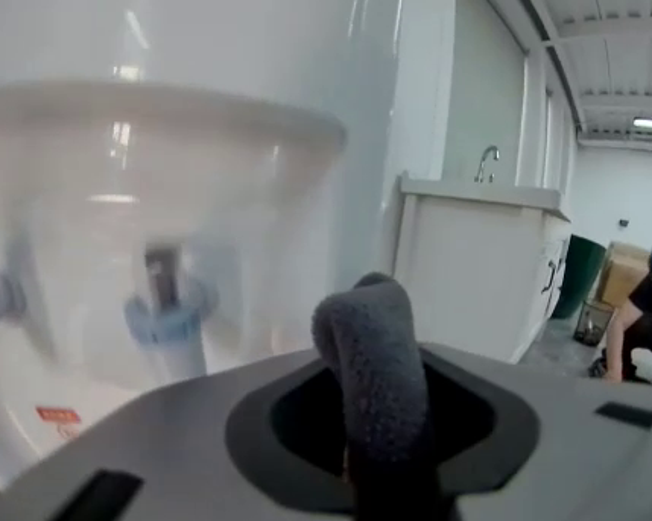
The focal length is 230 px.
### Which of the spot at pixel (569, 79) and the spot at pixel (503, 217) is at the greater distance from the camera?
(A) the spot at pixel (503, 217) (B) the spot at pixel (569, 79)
(B)

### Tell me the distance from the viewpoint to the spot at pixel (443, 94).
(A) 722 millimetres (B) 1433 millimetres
(A)

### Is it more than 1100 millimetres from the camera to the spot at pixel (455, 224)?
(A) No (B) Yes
(A)

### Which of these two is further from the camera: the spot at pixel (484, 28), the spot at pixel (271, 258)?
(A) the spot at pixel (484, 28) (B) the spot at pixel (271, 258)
(A)

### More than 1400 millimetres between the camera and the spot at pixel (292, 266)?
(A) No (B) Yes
(A)

